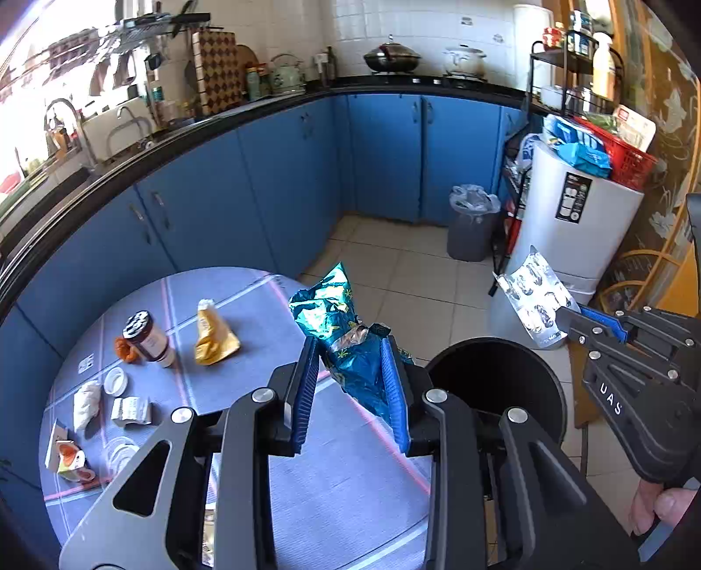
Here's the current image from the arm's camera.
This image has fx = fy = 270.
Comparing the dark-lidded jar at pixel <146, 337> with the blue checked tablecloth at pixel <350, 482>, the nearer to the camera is the blue checked tablecloth.
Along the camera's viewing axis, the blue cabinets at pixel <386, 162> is 1.280 m out.
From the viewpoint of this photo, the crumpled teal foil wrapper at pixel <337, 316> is 0.120 m away.
